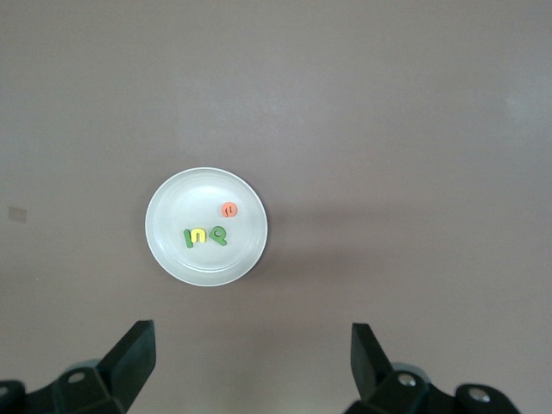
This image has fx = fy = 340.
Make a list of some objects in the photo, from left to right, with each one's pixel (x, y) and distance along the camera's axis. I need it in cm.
1. yellow letter: [196, 234]; 56.1 cm
2. green letter: [218, 234]; 56.4 cm
3. orange letter: [228, 209]; 55.9 cm
4. white plate: [234, 219]; 56.4 cm

